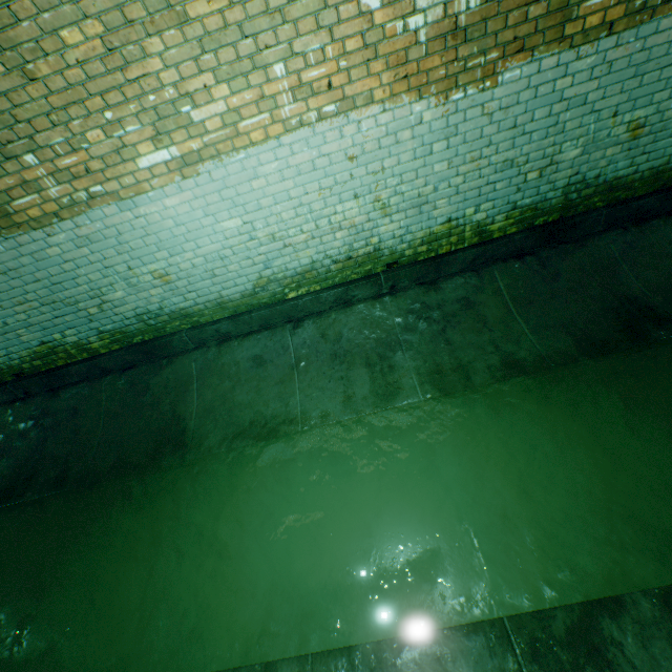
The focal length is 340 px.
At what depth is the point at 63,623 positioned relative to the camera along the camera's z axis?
2.82 metres

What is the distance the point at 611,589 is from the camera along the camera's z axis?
2109 mm

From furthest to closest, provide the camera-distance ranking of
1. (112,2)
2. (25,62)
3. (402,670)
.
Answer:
1. (25,62)
2. (112,2)
3. (402,670)

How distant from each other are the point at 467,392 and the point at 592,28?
124 inches

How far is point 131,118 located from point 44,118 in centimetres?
64

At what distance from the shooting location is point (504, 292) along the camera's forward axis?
3.77 m

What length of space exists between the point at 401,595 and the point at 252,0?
4.24 meters

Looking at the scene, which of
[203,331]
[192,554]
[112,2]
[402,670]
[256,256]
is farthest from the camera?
[203,331]

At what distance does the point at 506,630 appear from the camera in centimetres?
201

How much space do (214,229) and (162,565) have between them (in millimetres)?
3139

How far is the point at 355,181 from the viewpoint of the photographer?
326 centimetres

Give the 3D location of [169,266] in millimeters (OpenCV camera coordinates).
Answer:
(-1796, -753, 3625)

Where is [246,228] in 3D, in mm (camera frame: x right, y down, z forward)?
(-921, -1104, 3445)

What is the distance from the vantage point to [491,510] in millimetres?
2580

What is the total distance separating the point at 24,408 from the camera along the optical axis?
4.40 metres

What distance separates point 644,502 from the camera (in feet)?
7.79

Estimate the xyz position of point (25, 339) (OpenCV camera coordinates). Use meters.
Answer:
(-3.73, 0.04, 4.04)

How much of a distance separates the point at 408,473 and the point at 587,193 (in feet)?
11.5

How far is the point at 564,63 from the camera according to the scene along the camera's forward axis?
2811 millimetres

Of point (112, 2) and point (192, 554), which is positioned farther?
point (192, 554)

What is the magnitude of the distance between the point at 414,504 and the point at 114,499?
3.10 m

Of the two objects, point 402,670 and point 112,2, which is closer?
point 402,670

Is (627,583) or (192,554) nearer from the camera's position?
(627,583)
